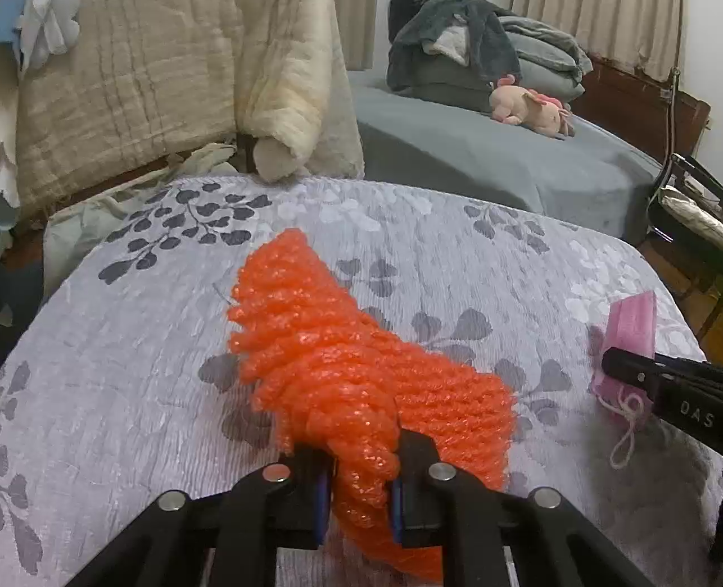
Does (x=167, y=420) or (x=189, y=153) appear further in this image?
(x=189, y=153)

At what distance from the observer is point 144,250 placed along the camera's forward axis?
9.30 inches

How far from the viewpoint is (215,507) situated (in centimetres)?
6.3

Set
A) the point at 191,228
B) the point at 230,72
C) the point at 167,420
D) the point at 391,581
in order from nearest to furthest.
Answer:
the point at 391,581, the point at 167,420, the point at 191,228, the point at 230,72

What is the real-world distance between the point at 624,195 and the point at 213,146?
1161mm

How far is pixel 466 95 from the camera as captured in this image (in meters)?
1.144

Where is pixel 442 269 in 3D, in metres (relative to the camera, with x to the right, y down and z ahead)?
(0.059, -0.018, 0.246)

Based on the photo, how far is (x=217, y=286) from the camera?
0.212m

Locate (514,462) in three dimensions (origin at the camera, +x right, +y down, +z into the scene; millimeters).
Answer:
(75, 80, 140)

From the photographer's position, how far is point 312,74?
285mm

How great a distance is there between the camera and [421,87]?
1.238 m

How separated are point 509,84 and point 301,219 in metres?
1.152

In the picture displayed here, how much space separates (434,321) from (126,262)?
0.764ft

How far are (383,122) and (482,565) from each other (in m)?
0.907

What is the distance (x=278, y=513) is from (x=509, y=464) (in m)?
0.122

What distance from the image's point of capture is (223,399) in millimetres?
152

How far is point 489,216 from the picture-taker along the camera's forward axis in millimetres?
309

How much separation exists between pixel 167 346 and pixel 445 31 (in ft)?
4.573

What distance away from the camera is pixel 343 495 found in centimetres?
7.9

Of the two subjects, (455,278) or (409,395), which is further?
(455,278)

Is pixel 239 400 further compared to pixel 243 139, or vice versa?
pixel 243 139

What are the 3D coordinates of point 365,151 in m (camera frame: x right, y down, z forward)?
(0.010, -0.380, 0.863)

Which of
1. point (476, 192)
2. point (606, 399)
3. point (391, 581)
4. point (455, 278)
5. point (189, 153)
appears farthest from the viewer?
point (476, 192)
